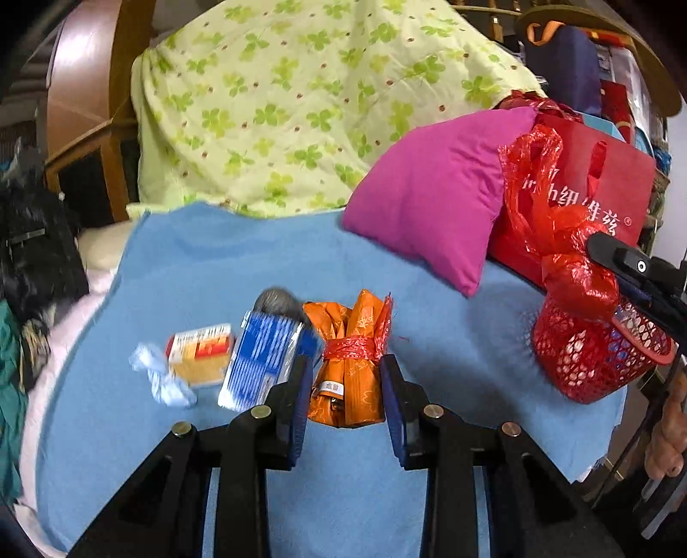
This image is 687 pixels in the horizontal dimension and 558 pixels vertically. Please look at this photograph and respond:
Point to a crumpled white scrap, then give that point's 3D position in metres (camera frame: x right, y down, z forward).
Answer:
(161, 378), at (-0.182, 0.084, 0.209)

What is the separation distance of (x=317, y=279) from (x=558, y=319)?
0.355m

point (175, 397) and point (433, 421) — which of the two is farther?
point (175, 397)

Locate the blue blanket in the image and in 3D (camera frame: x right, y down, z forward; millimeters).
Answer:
(241, 266), at (-192, -53, 471)

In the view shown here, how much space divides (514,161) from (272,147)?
90.0 centimetres

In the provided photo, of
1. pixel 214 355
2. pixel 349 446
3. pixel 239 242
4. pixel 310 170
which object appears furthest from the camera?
pixel 310 170

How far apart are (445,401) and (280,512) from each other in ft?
0.619

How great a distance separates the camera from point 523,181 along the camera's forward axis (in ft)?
0.407

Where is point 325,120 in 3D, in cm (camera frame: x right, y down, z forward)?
(-6.4, -65.4, 83.3)

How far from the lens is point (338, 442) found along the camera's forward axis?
211 mm

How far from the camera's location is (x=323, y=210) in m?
0.819

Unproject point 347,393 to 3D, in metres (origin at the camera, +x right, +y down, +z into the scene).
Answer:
(0.002, 0.041, 0.104)

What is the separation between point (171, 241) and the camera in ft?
1.686

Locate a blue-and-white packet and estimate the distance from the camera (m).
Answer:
(264,359), 0.218 m

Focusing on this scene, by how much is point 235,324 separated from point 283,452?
12.08 inches

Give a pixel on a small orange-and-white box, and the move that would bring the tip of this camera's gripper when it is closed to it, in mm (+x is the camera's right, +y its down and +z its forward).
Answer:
(200,354), offset (-147, 27, 109)

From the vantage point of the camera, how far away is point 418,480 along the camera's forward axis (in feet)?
0.579

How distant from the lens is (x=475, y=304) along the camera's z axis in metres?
0.372

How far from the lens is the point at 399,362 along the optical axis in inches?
11.10

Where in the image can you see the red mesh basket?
(597, 356)

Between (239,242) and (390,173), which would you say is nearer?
(390,173)

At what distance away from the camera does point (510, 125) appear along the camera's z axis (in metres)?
0.327
